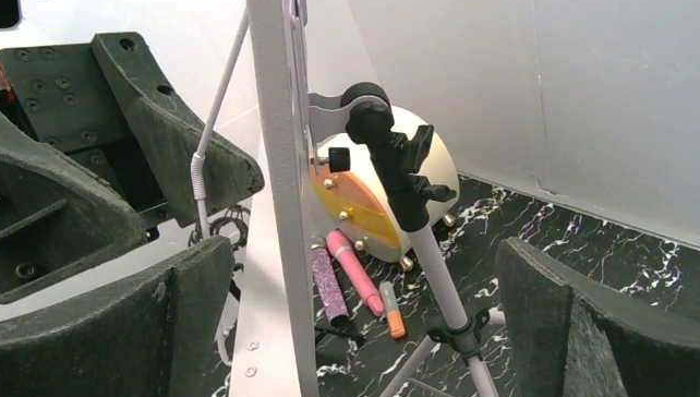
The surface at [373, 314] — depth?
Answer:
835 mm
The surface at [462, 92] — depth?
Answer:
889 mm
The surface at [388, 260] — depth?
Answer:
858 mm
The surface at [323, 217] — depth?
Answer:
1048 mm
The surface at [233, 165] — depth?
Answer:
186 mm
